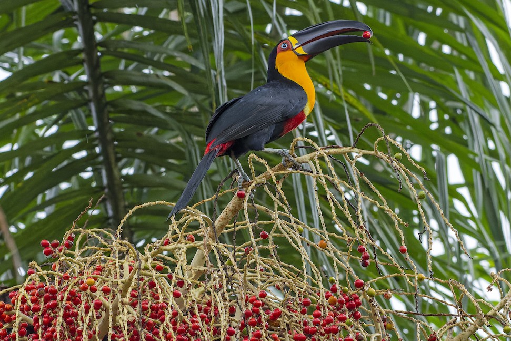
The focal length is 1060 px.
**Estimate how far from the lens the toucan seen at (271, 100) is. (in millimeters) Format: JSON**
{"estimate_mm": 1556}

